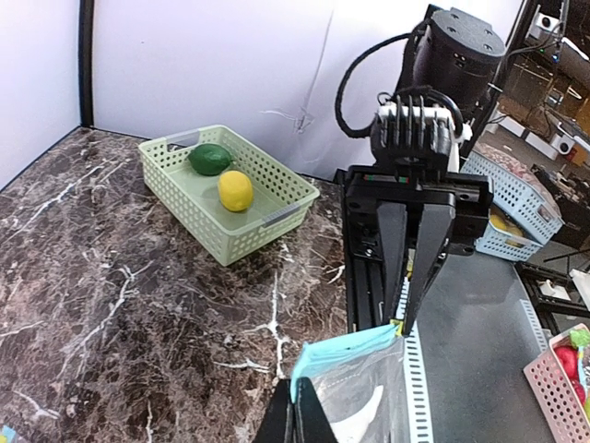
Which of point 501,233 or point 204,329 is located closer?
point 204,329

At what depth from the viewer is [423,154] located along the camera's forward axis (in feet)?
0.432

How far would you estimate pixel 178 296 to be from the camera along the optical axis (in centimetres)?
42.3

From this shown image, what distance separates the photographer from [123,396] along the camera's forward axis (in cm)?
29.6

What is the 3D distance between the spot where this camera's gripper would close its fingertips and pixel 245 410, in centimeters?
29.1

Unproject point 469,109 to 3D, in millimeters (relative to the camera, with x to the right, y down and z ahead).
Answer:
(135, -84, 198)

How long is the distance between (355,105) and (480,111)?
0.321 m

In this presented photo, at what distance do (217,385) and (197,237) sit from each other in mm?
245

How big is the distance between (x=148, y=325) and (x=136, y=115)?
618 millimetres

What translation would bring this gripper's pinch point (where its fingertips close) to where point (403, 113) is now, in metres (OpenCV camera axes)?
(0.051, -0.104, 0.041)

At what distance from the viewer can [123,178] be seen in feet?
1.913

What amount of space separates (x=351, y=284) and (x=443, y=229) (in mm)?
371

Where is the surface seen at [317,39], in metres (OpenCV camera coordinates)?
(0.067, -0.402, 0.613)

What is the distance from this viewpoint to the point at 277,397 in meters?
0.078

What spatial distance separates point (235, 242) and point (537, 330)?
26.41 inches

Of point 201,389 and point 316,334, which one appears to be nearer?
point 201,389

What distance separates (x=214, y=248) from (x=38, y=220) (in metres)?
0.336

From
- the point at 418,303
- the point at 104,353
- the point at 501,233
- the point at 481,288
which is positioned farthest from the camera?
the point at 501,233

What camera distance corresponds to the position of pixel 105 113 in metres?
0.759

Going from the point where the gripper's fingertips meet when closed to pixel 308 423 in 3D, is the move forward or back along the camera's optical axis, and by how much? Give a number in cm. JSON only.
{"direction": "back", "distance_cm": 2.7}

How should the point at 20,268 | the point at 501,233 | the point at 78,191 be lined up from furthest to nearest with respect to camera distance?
the point at 501,233 → the point at 78,191 → the point at 20,268

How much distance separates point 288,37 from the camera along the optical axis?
617 millimetres

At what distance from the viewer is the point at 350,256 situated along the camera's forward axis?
1.884 feet

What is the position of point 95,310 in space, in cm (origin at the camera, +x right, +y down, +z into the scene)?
(-26.1, 11.9, 36.5)

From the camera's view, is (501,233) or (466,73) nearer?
(466,73)

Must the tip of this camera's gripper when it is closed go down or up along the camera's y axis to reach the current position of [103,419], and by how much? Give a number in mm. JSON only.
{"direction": "down", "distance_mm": 167}

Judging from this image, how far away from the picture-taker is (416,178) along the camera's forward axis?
185 mm
